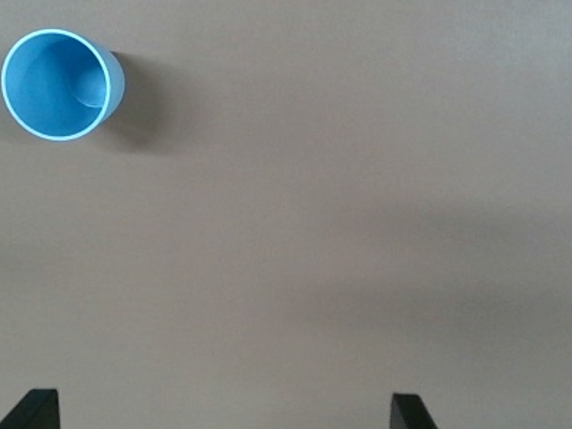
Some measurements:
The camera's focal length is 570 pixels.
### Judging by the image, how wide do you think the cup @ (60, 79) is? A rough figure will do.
8 cm

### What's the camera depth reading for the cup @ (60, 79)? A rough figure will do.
49 cm

